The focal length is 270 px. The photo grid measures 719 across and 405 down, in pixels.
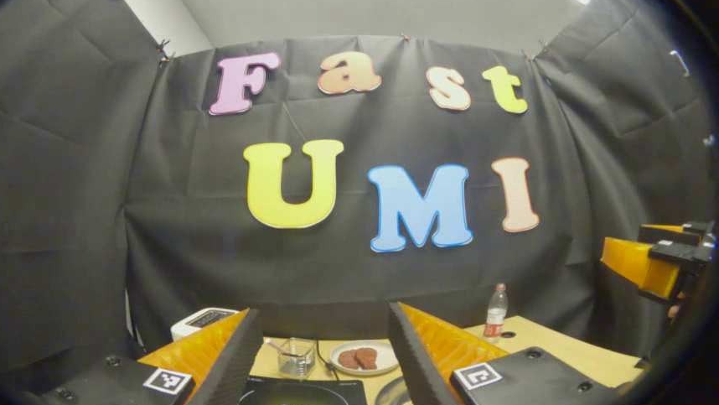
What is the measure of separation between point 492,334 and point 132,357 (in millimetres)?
1285

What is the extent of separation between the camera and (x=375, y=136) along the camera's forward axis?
0.975m

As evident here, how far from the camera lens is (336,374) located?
1.873 ft

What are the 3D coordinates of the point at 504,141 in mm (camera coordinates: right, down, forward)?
(665, -299, 1061)

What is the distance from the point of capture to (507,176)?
1.020 metres

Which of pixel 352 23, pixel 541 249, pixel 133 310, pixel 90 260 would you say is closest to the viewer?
pixel 90 260

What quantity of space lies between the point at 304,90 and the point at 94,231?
1.011 meters

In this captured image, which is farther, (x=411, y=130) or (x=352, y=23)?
(x=352, y=23)

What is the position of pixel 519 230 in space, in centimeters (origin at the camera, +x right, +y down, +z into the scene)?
(67.9, 13.5, 98.4)

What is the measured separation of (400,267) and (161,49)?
1.693 m

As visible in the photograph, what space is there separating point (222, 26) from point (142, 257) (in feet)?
9.046

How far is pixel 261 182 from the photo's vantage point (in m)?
0.881

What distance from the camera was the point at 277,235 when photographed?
2.840 feet

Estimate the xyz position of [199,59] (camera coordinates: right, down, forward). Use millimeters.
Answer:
(-760, -812, 967)

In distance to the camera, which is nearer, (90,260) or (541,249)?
(90,260)

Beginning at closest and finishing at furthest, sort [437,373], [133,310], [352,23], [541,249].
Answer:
[437,373] < [133,310] < [541,249] < [352,23]

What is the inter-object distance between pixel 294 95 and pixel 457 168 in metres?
0.725

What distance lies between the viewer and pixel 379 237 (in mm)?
907

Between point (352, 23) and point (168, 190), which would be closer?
point (168, 190)

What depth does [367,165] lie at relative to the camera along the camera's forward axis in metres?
0.951

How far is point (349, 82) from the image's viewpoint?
1.006m

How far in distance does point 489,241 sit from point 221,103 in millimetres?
1256

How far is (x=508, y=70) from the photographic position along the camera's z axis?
1136 millimetres
